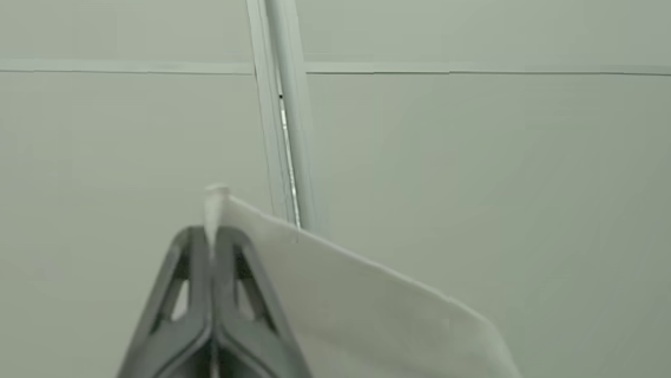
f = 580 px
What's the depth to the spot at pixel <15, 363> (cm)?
44.6 cm.

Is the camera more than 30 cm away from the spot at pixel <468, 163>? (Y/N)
Y.

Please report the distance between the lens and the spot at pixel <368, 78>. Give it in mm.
661 mm.

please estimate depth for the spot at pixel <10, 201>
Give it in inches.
19.4 in.

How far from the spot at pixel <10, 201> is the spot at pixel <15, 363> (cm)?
14.9 cm.

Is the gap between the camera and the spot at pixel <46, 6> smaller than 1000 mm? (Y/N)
Y.

